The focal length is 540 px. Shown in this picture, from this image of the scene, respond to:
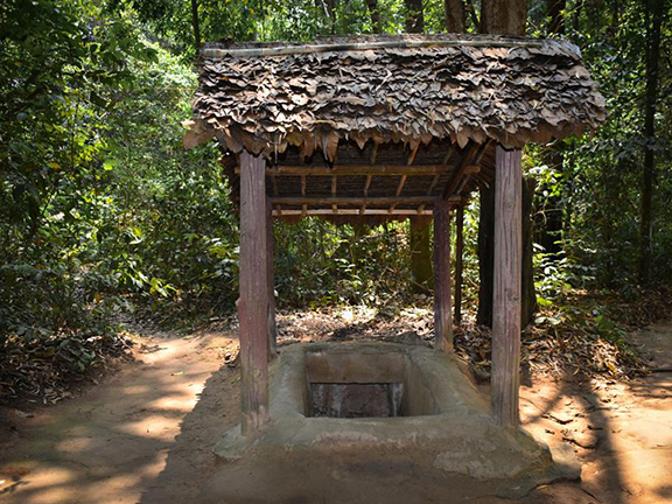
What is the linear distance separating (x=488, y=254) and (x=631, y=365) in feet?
7.22

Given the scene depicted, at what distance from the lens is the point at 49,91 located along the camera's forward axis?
584cm

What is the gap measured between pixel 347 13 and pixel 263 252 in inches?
332

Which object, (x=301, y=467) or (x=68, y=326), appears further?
(x=68, y=326)

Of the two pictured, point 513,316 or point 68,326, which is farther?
point 68,326

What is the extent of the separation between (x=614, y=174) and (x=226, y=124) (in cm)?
993

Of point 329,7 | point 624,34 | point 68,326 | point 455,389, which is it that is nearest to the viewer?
point 455,389

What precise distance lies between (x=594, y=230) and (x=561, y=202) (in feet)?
7.47

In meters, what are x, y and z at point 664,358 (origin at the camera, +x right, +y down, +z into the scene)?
(4.21, 1.37, 6.94)

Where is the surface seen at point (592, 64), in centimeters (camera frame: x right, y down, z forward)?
(492, -360, 1041)

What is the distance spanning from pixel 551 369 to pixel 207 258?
20.0ft

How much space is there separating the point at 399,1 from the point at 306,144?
935cm

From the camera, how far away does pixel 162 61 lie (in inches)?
651

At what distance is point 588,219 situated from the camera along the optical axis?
12.2m

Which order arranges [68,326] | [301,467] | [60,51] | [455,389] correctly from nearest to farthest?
1. [301,467]
2. [455,389]
3. [60,51]
4. [68,326]

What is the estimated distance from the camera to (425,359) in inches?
233

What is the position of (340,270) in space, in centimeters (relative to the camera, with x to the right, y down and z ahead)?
(8, 37, 1111)

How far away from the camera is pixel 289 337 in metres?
8.10

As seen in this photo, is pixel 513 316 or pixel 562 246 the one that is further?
pixel 562 246

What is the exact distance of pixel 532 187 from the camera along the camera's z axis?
7410mm

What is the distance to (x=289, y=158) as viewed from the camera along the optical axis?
17.9ft

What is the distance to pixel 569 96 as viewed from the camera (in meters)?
3.98

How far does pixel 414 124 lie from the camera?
3.91 metres
